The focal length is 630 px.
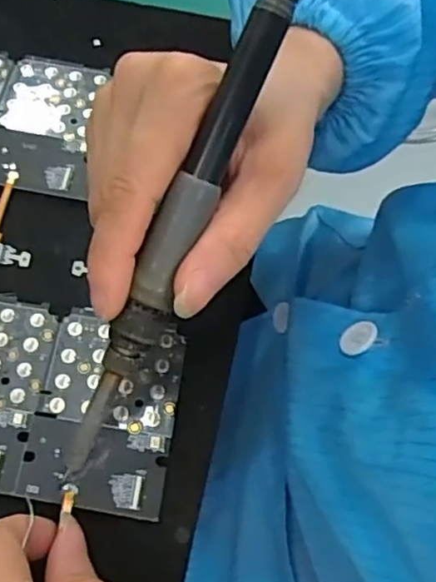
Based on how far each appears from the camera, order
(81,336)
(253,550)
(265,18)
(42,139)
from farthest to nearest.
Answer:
(253,550)
(42,139)
(81,336)
(265,18)

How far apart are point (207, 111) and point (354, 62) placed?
102 millimetres

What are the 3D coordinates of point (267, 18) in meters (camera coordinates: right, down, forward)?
(0.015, -0.083, 0.194)

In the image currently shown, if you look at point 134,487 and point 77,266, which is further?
point 77,266

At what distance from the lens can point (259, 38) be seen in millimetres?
197

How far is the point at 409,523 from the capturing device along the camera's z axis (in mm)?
225

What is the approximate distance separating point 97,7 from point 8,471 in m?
0.256

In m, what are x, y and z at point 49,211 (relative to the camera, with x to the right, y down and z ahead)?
(-0.079, -0.037, 0.290)

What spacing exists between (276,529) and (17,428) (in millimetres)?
170

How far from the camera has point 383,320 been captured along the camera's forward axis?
12.67 inches

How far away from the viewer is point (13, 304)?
266 mm

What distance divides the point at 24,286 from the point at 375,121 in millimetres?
171

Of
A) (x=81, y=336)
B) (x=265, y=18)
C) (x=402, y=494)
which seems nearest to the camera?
(x=265, y=18)

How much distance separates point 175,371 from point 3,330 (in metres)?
0.075

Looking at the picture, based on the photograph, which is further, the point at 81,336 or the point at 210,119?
the point at 81,336

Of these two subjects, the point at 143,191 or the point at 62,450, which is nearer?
the point at 143,191

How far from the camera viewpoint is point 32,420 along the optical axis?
0.248 meters

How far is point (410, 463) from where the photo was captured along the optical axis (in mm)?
228

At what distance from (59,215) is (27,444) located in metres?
0.106

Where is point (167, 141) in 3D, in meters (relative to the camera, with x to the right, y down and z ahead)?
(-0.016, -0.047, 0.201)

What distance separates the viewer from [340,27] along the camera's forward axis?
10.68 inches

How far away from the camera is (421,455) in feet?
0.732

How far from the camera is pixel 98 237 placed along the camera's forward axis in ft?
0.667
